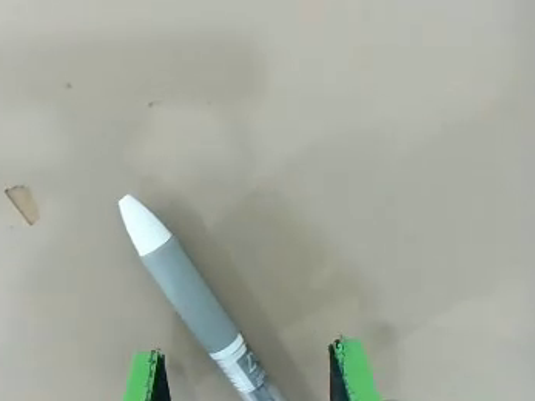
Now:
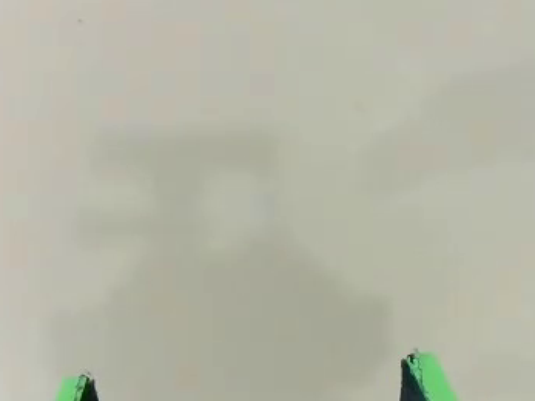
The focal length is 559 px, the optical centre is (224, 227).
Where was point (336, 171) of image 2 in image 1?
out of view
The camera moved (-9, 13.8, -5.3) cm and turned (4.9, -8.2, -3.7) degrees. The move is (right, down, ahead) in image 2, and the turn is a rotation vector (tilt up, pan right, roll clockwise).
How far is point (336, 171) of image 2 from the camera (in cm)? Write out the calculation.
Match in image 1: out of view, so can't triangulate
Depth ≈ 23.4 cm
